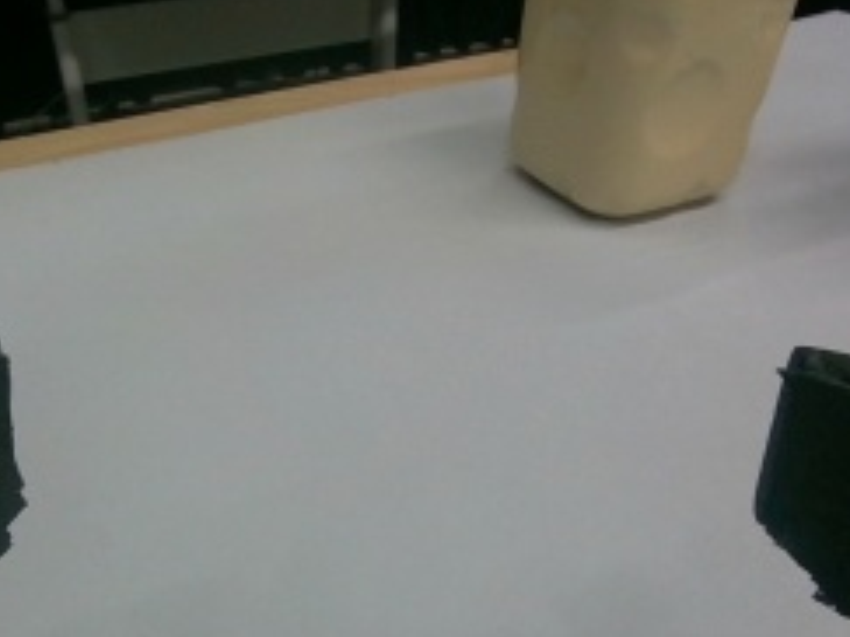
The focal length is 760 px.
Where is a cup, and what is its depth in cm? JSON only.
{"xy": [655, 64], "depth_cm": 28.1}
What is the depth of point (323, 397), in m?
0.24
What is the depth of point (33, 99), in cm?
163.2
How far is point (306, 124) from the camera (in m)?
0.43
